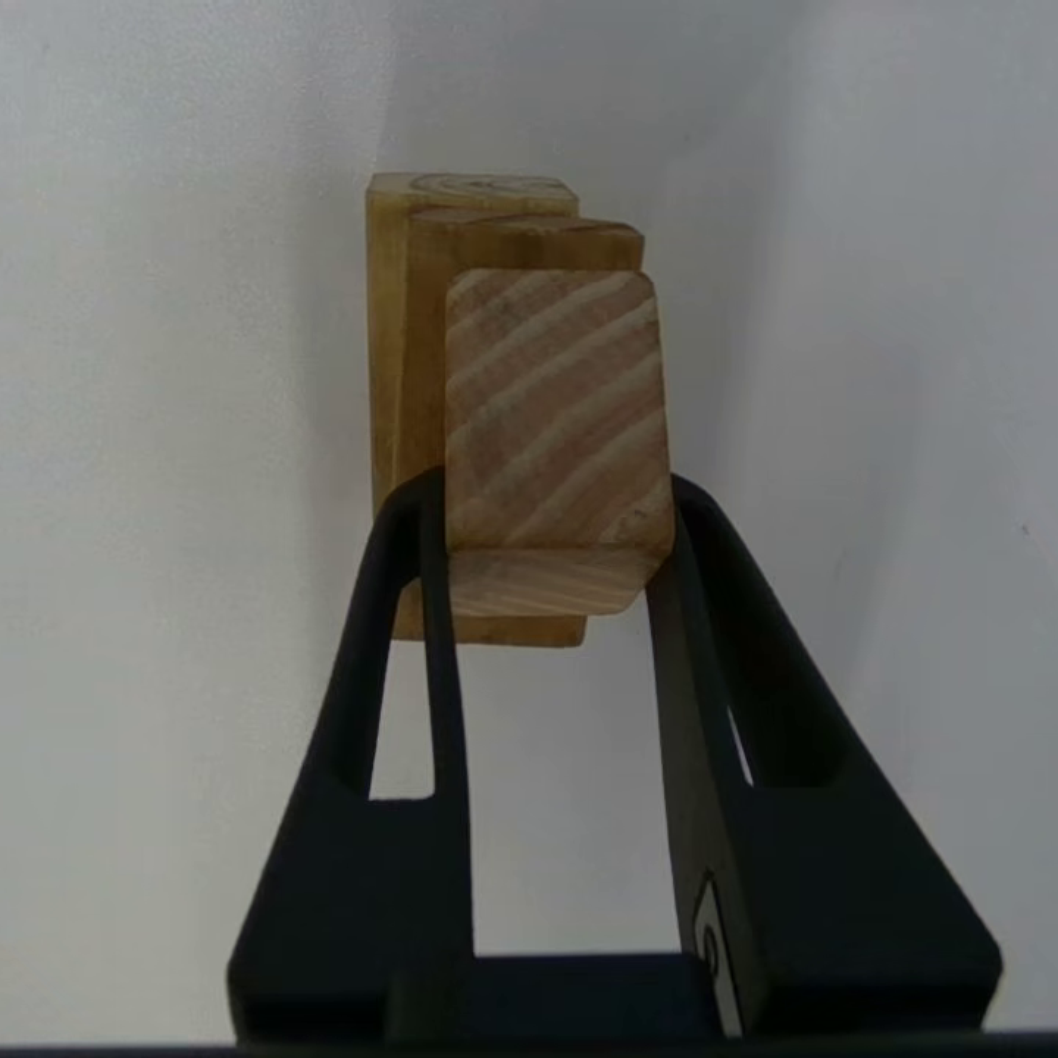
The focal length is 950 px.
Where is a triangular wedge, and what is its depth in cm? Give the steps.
Pixel: (556, 426)
Edges: (442, 456), (667, 441)
Apparent size = √((667 − 442)² + (456 − 441)²) = 225 px
Real size ≈ 2.5 cm
Distance from the camera = focal length × real size ÷ apparent size = 950 × 2.5 ÷ 225 = 10.6 cm
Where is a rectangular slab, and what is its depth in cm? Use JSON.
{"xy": [426, 340], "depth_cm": 11.9}
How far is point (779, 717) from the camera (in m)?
0.09
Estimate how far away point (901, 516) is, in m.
0.18
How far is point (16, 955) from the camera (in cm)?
22.2
